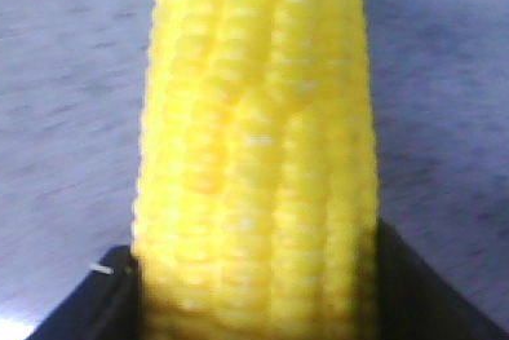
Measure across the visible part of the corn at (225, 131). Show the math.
Real span: about 4.1 cm
Edges: (142, 133), (372, 130)
Span in the image = sqrt((372 - 142)^2 + (133 - 130)^2) = 230 px
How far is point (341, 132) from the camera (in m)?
0.11
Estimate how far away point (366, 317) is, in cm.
10.4
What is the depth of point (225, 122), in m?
0.10
